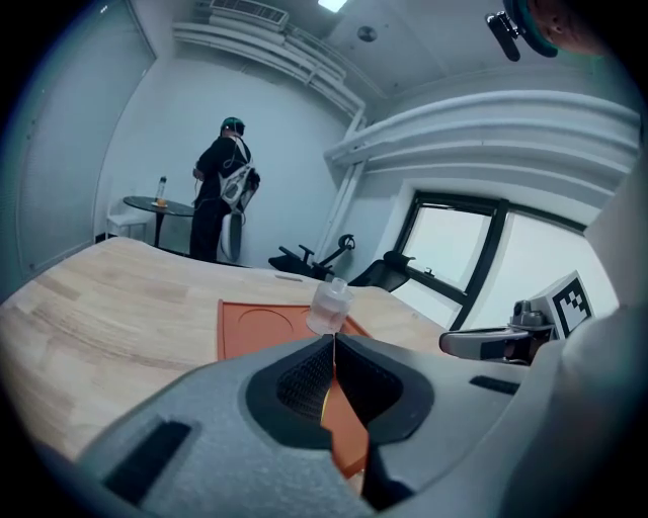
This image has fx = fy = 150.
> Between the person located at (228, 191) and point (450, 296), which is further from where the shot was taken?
Point (450, 296).
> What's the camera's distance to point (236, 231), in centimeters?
118.3 centimeters.
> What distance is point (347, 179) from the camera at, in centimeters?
181.5 centimeters.
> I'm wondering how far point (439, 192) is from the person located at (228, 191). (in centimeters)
187.8 centimeters.
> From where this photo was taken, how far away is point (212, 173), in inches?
33.6 inches.
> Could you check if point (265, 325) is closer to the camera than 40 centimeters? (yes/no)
Yes.
